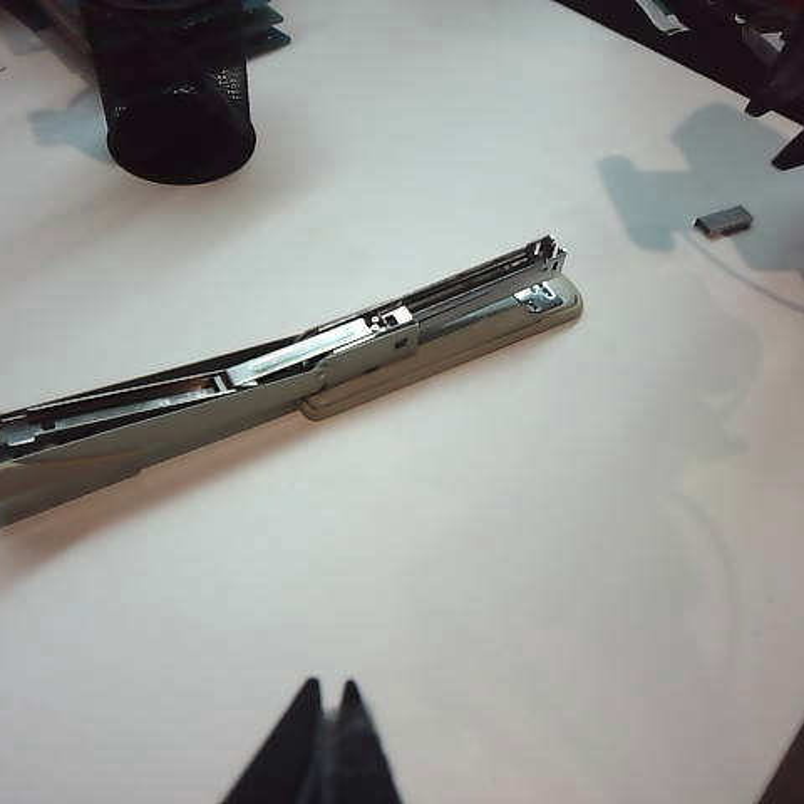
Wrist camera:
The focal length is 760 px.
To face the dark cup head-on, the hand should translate 11.1 cm left and 4.3 cm up.
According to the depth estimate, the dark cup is 38.5 cm from the camera.
